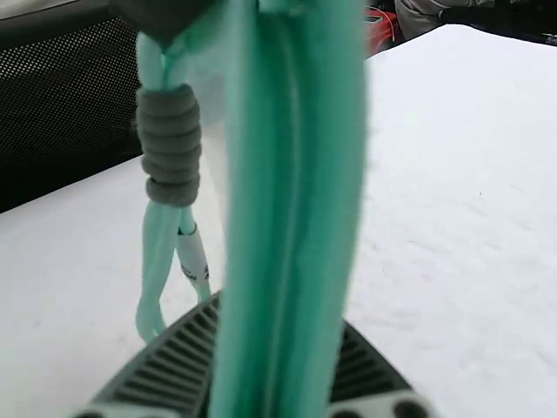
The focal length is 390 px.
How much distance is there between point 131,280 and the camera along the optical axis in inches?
12.80

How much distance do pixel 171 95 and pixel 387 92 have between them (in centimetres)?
39.6

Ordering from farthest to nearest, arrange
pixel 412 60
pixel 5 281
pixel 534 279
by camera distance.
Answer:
pixel 412 60, pixel 5 281, pixel 534 279

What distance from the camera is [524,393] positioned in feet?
0.685

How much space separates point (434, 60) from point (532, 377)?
0.385 meters

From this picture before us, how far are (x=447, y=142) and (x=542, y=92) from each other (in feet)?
0.383

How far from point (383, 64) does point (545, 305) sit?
0.358 meters

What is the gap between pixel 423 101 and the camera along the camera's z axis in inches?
16.74

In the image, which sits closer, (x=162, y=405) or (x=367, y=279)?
(x=162, y=405)

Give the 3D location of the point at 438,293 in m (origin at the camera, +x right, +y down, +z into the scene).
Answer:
(0.106, 0.057, 0.262)

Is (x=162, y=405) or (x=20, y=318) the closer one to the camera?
(x=162, y=405)

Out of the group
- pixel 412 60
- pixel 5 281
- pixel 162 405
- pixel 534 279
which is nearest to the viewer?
pixel 162 405

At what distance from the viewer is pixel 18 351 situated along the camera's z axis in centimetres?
29.7

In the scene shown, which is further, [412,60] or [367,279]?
[412,60]

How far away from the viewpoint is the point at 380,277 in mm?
281

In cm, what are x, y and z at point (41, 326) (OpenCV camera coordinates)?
(-18.6, 9.4, 31.0)

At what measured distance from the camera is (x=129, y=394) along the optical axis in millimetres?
81

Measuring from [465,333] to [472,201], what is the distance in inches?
4.54

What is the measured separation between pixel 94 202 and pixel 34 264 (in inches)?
3.26

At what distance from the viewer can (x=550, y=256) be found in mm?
264

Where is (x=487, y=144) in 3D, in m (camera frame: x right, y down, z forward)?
(0.188, -0.057, 0.355)

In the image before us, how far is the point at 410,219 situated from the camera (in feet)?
1.024

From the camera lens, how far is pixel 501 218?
29.5 cm
